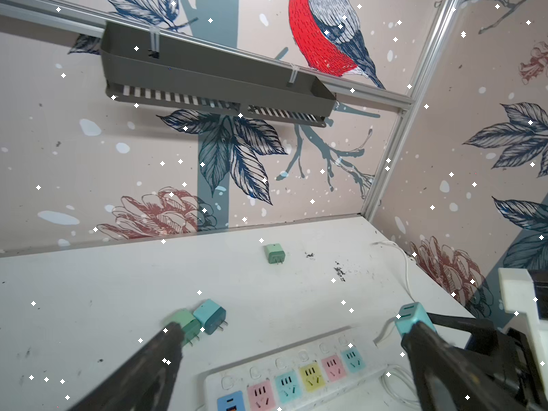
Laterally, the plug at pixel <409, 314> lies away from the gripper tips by 5.2 inches to the right.
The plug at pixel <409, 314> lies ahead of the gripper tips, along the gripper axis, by 4.6 inches.
